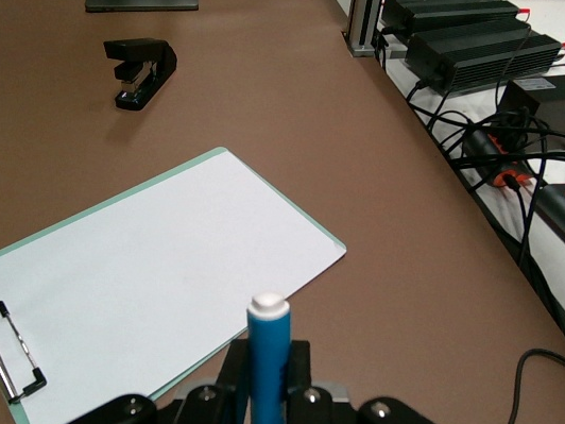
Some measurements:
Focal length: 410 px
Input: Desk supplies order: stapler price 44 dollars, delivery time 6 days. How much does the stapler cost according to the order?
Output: The stapler costs 44 dollars.
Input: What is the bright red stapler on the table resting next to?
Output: The stapler is black, not red, and it rests on the brown tabletop beyond the white sheet.
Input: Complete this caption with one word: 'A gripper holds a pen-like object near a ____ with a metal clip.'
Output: Clipboard
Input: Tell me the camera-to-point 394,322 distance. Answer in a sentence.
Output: From the lens, point 394,322 is about 37.0 centimetres away.
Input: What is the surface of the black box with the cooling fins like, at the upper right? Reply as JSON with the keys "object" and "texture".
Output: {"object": "black box", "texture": "ridged"}
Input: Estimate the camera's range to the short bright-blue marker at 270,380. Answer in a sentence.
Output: The short bright-blue marker at 270,380 lies at roughly 15.4 centimetres from the camera.
